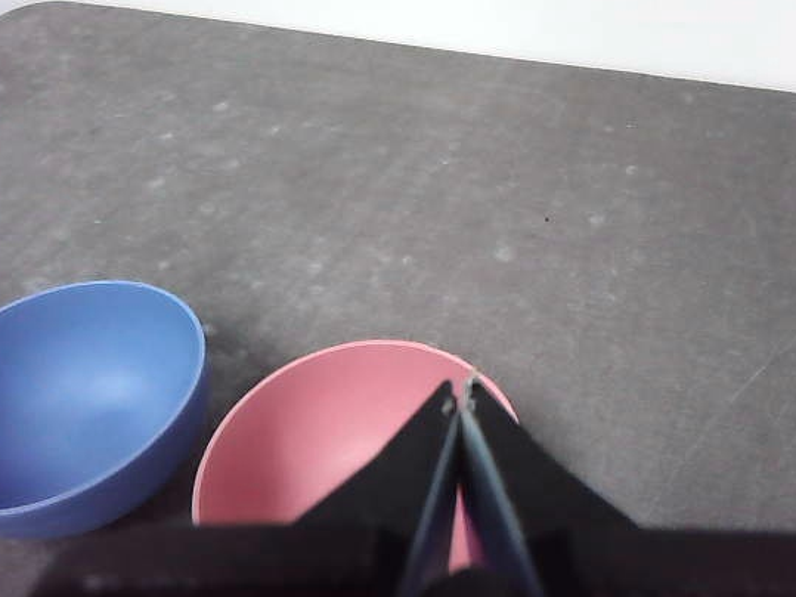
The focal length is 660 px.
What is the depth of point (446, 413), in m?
0.112
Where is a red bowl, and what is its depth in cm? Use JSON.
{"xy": [316, 421], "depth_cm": 35.9}
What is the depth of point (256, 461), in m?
0.331
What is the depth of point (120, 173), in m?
0.598
